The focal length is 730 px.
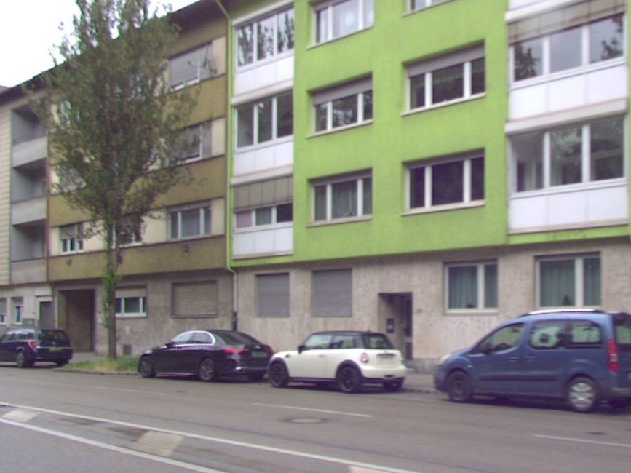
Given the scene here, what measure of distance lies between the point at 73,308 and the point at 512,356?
95.7 feet

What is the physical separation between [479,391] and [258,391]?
7014mm

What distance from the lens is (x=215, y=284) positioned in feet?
92.7

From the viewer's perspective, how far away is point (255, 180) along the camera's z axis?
1029 inches

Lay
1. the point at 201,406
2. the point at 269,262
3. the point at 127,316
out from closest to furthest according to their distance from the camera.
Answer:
the point at 201,406 → the point at 269,262 → the point at 127,316

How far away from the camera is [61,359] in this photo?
28.8 metres

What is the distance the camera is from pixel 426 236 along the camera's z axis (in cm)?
2032

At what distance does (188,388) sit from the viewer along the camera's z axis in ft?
65.6

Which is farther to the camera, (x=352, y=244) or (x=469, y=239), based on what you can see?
(x=352, y=244)

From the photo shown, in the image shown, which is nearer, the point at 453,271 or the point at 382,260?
the point at 453,271

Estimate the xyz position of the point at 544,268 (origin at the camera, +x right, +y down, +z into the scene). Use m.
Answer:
(5.99, 0.79, 18.37)

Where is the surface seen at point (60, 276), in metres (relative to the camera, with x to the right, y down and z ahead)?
(-11.69, 1.94, 36.32)

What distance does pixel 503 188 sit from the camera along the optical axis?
1859cm

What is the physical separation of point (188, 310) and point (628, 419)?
20.9 meters

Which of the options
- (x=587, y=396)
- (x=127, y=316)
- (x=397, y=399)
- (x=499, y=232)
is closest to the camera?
(x=587, y=396)

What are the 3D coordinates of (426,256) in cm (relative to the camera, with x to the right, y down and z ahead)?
(320, 53, 2063)

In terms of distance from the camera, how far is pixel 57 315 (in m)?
37.1

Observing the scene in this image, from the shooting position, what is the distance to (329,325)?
77.0 ft

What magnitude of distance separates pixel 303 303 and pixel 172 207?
26.9ft

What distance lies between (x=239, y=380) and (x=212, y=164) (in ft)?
34.1

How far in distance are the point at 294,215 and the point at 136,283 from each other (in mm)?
10521

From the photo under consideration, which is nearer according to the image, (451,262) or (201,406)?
(201,406)

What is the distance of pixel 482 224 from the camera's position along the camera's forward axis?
18.9 metres
